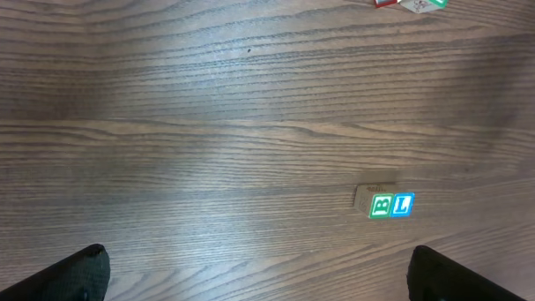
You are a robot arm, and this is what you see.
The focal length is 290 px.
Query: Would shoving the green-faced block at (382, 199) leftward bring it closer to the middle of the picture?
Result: yes
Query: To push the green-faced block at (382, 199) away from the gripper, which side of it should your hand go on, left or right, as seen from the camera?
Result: left
